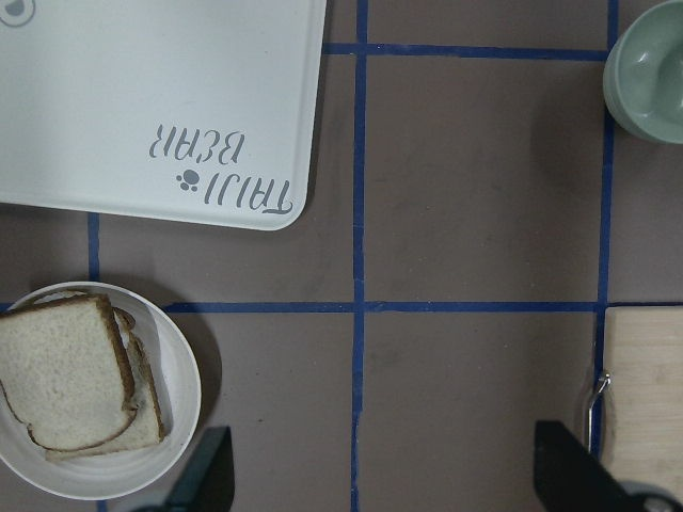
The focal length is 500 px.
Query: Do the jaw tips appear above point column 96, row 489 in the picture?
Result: yes
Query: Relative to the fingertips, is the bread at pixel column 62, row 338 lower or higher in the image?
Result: higher
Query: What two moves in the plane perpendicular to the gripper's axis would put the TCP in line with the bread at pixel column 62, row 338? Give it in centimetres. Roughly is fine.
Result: left 25 and down 4
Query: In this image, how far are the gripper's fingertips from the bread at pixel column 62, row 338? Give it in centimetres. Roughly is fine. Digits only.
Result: 36
